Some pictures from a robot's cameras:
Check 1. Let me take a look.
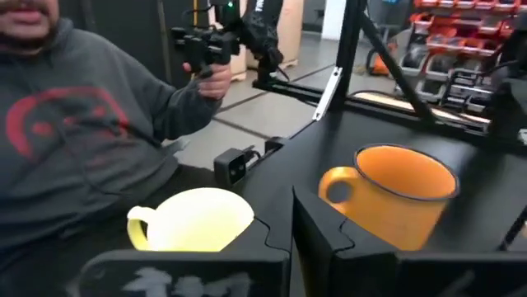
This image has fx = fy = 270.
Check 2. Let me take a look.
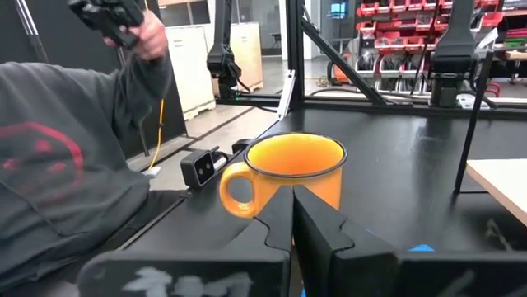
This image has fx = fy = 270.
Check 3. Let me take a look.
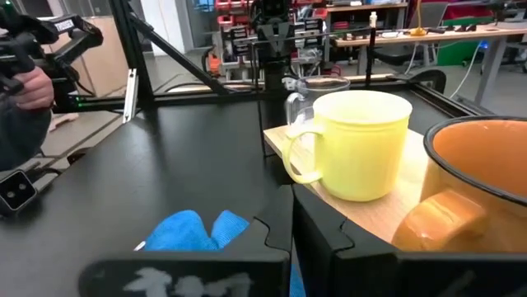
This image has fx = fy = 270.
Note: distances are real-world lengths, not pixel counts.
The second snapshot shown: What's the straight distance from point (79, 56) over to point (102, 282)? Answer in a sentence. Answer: The vector from point (79, 56) to point (102, 282) has a length of 2.306 m.
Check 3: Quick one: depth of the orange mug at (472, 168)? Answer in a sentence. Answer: The orange mug at (472, 168) lies at roughly 0.187 m from the camera.
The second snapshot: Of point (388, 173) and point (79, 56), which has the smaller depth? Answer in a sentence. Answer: Depth-wise, of point (388, 173) and point (79, 56), the nearer is point (388, 173).
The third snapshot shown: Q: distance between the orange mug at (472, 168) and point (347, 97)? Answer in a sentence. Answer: Taking depth into account, the orange mug at (472, 168) and point (347, 97) are 0.115 m apart.
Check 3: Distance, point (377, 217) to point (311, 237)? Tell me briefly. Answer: Straight-line distance, point (377, 217) to point (311, 237): 0.183 m.
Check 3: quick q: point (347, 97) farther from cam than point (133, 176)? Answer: no
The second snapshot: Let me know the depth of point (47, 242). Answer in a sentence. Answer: The camera is separated from point (47, 242) by 0.517 m.
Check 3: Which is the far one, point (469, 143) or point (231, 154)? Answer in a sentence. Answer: Of point (469, 143) and point (231, 154), the one sitting further away is point (231, 154).
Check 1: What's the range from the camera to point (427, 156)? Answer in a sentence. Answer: In camera coordinates, point (427, 156) has a depth of 0.318 m.
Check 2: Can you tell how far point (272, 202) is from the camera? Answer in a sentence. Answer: Point (272, 202) appears at a camera distance of 0.086 m.
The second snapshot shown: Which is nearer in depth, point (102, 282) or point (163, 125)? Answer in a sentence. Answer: Out of point (102, 282) and point (163, 125), closest to the camera is point (102, 282).
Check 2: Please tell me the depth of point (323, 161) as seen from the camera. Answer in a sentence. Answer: The photo places point (323, 161) at a depth of 0.304 m.
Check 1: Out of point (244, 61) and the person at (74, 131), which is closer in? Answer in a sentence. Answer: Between point (244, 61) and the person at (74, 131), the lens is nearest to the person at (74, 131).
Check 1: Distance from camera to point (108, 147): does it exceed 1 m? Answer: no
